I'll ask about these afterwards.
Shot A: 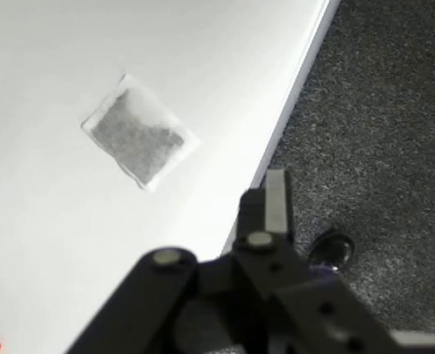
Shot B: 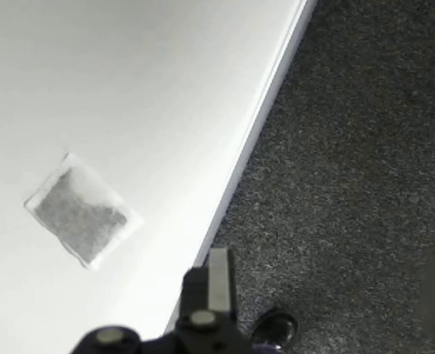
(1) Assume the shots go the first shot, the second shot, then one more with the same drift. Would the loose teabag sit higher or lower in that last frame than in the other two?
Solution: lower
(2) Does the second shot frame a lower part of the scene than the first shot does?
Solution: no
